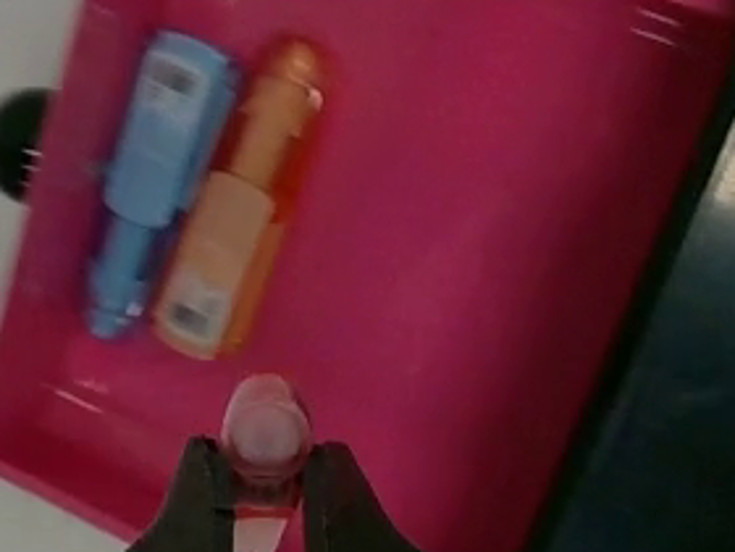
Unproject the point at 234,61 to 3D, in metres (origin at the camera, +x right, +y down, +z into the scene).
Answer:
(-0.033, -0.053, 0.259)

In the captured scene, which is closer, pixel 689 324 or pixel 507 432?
pixel 689 324

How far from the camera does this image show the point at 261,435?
5.28 inches

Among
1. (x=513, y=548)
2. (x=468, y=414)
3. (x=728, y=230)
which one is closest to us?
(x=728, y=230)

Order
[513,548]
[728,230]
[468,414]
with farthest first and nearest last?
[468,414], [513,548], [728,230]

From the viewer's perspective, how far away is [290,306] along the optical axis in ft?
0.88

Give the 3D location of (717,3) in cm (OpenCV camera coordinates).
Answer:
(6.8, -5.3, 20.7)

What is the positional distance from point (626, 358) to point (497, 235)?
2.34 inches

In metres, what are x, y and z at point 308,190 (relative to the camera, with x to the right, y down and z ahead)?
(-0.015, -0.021, 0.262)

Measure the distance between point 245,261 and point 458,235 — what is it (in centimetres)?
5.3

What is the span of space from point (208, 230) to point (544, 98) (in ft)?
0.29

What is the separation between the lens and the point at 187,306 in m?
0.26

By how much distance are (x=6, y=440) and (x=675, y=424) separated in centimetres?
17.0

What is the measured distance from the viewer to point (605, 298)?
244 millimetres

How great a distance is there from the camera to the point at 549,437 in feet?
0.81

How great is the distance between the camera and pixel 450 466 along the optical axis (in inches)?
10.52

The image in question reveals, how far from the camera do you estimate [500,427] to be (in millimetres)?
261

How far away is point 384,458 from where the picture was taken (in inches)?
10.65

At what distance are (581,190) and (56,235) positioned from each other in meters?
0.13

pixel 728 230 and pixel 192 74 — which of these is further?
pixel 192 74

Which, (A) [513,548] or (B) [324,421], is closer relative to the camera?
(A) [513,548]

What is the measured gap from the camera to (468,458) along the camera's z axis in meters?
0.27

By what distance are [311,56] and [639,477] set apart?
123 millimetres
